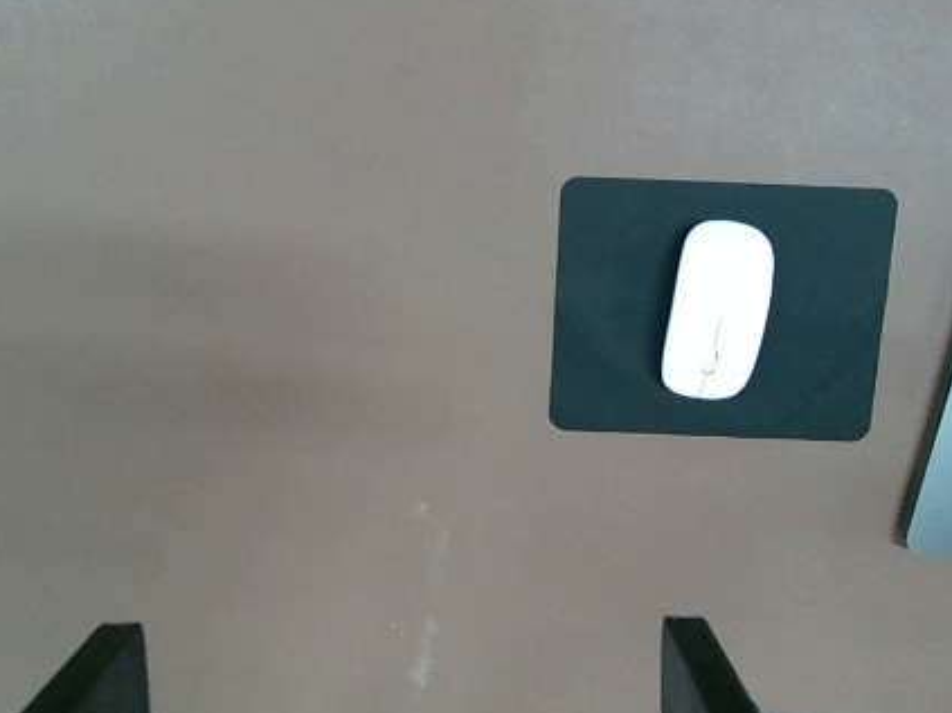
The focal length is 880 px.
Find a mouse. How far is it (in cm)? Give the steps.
Location: (723, 264)
Edges: (704, 398), (734, 220)
Apparent span = sqrt((734 - 704)**2 + (398 - 220)**2) = 181 px
Physical span ~ 11.3 cm
Distance = focal length * physical span / apparent span = 880 * 11.3 / 181 = 54.9 cm
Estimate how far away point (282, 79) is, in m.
0.534
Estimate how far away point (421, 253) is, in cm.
55.2
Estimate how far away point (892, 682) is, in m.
0.602
